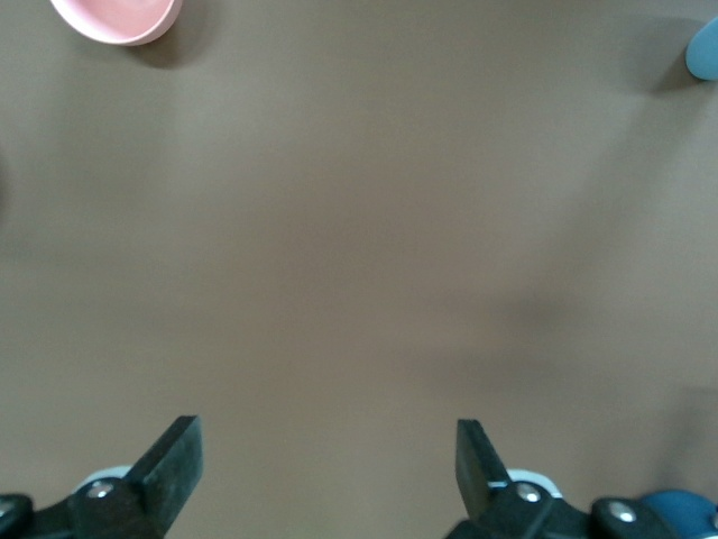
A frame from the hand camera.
Q1. Estimate how far the spot at pixel 399,207 lies from the spot at pixel 622,64 in the physical scene. Reply in plain English.
A1. That's roughly 28.8 cm.

Q2. How far is the spot at pixel 435,173 to the spot at pixel 613,127? Reply in plain English.
A2. approx 20.5 cm

Q3. Give the depth of the spot at pixel 302,36 relative to the camera. Reply in plain English.
A3. 47.3 cm from the camera.

Q4. What's the distance to the spot at pixel 613,127 from the camera position? Reply in plain English.
A4. Roughly 48.6 cm.

